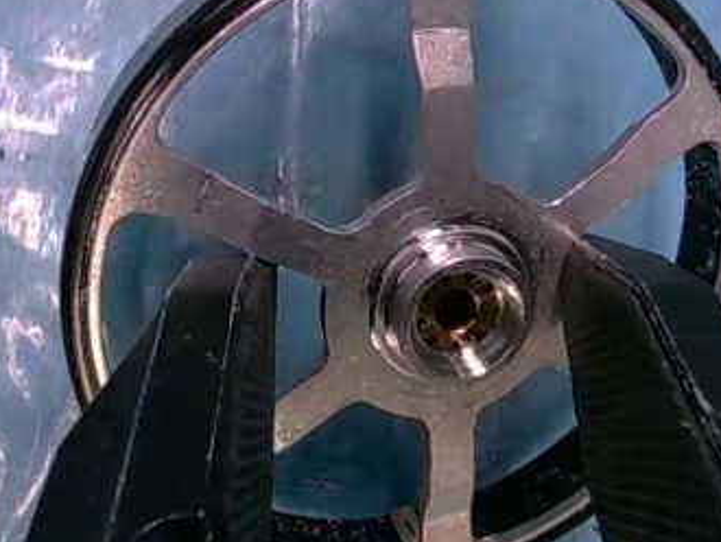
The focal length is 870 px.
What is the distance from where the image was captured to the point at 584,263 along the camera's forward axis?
90mm

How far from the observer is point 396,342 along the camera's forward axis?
9.5 centimetres

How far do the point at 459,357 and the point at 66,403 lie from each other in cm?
5.5

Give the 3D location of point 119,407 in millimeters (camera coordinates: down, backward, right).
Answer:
(11, -69, -19)

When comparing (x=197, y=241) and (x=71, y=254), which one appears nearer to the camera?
(x=71, y=254)

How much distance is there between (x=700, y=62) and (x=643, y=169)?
0.045ft

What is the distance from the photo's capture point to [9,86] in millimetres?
115

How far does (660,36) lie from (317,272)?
0.047 meters

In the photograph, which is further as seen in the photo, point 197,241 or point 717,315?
point 197,241

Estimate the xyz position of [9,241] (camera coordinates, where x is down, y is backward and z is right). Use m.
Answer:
(-0.004, -0.115, -0.048)

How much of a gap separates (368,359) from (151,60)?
0.131ft

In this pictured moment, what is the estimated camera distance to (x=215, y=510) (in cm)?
6.2

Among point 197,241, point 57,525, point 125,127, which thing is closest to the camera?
point 57,525

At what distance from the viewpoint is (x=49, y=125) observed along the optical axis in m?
0.116

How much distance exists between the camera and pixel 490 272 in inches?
3.66

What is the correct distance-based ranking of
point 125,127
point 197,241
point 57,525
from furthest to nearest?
point 197,241 → point 125,127 → point 57,525

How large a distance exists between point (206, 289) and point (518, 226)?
36 millimetres

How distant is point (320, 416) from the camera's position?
0.100m

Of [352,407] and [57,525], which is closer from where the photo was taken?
[57,525]

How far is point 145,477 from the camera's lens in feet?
0.207

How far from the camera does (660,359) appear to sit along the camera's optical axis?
7.4cm

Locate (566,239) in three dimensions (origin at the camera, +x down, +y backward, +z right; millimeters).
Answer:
(-4, -97, 23)
